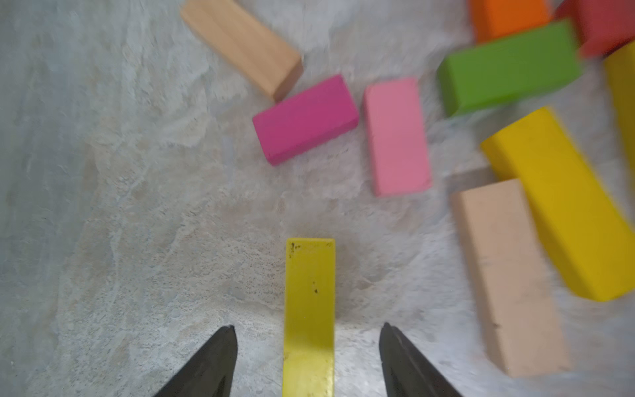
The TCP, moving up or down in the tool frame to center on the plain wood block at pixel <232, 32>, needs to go twelve centimetres up.
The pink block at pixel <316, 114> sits eleven centimetres from the gripper's fingertips.
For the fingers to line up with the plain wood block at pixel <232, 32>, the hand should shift five centimetres to the left.
